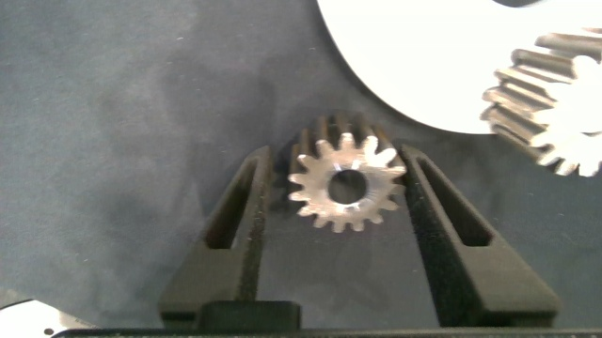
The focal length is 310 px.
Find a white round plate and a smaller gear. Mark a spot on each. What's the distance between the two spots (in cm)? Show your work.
White round plate: at (425, 48), depth ~ 10.6 cm
Smaller gear: at (364, 163), depth ~ 10.4 cm
Difference across the image ~ 4.6 cm
Depth difference = 10.6 - 10.4 = 0.2 cm
Total distance = sqrt(difference across the image**2 + depth difference**2) = sqrt(4.6**2 + 0.2**2) = 4.6 cm
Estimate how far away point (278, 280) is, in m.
0.167
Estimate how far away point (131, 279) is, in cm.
16.7
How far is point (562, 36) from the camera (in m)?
0.097
